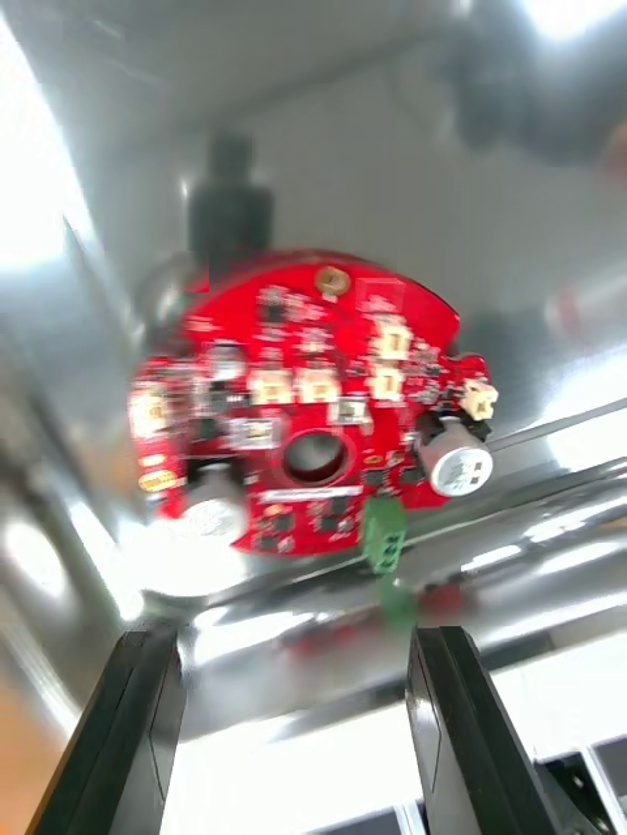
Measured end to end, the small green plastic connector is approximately 2 centimeters.
